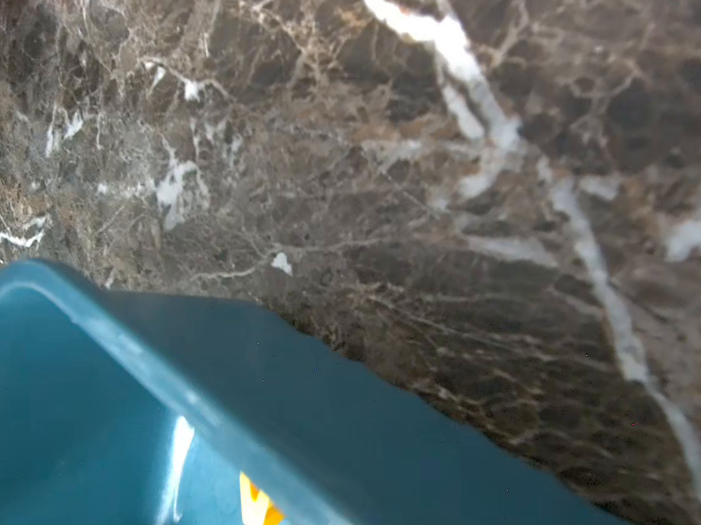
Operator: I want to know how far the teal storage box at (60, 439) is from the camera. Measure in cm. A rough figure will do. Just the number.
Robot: 12
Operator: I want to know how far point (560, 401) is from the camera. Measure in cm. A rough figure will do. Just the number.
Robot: 9
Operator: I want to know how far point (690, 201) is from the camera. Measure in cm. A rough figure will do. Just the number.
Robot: 8
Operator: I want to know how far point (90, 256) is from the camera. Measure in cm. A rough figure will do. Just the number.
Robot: 20
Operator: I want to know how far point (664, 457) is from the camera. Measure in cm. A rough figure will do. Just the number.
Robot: 8
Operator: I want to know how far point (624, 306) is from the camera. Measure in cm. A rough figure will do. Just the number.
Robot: 8
